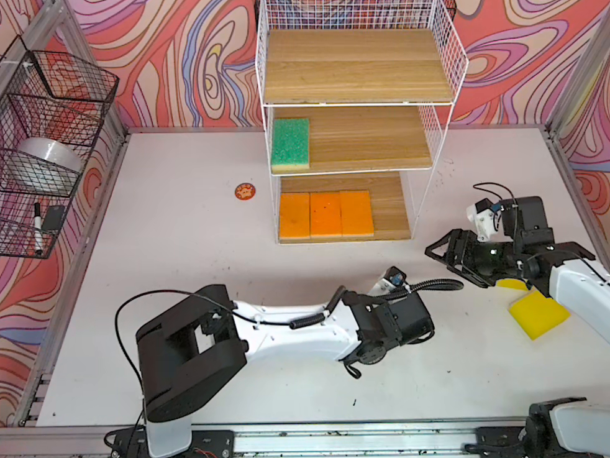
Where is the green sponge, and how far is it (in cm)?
(291, 139), 84.6 cm
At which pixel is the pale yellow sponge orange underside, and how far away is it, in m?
(356, 218), 1.024 m
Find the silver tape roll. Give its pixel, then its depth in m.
(50, 159), 0.715 m
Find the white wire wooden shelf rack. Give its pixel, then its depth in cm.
(374, 77), 74.0 cm
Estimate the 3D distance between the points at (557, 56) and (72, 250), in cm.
124.4
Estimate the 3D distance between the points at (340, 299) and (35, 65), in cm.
70.7
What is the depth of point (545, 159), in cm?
119.2
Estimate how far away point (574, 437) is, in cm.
61.1
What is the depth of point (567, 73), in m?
1.168
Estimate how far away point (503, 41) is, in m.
1.082
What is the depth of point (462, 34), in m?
1.059
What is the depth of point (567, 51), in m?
1.117
